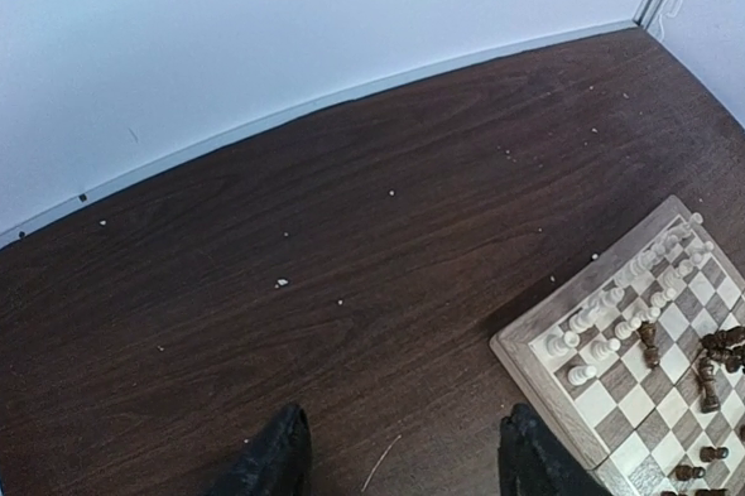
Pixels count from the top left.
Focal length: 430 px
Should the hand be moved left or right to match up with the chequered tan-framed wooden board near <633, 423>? right
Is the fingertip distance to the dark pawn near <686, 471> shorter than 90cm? yep
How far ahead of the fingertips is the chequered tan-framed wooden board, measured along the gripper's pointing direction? 12.9cm
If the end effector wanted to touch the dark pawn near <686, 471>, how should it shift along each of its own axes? right by 24.5cm, down by 23.2cm, forward by 8.3cm
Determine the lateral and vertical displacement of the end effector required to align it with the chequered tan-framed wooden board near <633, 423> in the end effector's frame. right by 19.4cm, down by 20.3cm
